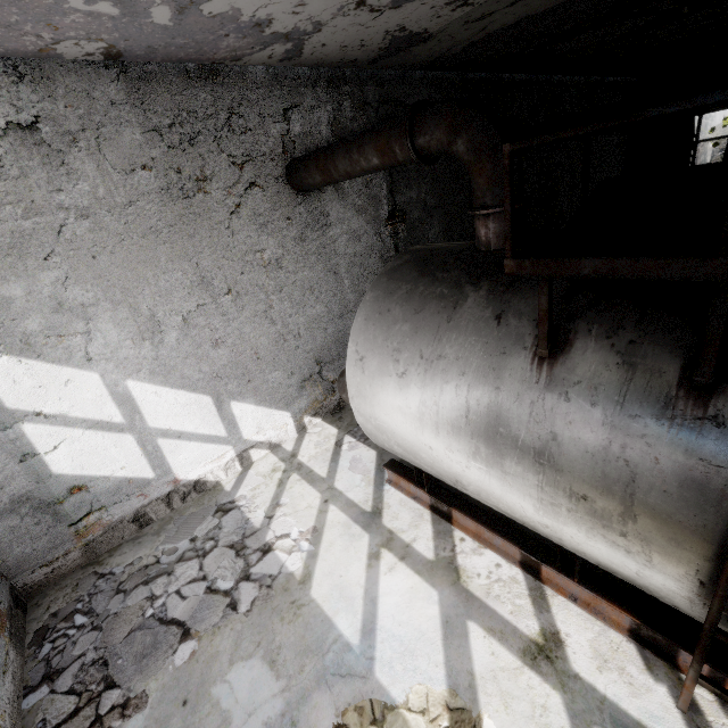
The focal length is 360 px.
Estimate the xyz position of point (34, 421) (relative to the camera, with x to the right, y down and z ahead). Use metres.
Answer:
(-4.77, 0.83, 5.27)

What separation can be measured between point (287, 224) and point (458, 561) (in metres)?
6.46

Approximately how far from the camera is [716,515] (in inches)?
94.0

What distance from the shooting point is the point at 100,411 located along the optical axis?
5.77 m

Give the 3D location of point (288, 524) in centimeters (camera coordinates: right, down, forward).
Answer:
(-124, 265, 599)

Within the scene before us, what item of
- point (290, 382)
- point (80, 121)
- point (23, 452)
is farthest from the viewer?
point (290, 382)

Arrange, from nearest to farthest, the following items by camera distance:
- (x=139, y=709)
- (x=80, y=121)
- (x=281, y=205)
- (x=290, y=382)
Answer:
(x=139, y=709) < (x=80, y=121) < (x=281, y=205) < (x=290, y=382)

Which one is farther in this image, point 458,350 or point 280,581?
point 280,581

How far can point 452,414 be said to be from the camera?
392 centimetres

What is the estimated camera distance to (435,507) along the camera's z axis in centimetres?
570

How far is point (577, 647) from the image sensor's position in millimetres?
3789

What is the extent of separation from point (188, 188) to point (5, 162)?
215 cm

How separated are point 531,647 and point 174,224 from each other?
745 centimetres

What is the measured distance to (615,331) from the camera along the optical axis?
2.90m

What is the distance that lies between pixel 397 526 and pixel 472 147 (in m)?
5.18

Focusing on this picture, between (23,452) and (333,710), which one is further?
(23,452)

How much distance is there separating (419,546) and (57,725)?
4.57 m

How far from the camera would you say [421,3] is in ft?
17.3

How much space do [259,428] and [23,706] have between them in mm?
4691

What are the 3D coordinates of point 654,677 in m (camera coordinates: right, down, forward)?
(2.77, 2.99, 3.47)

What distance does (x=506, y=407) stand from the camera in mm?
3424

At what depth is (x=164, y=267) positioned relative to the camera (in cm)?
593
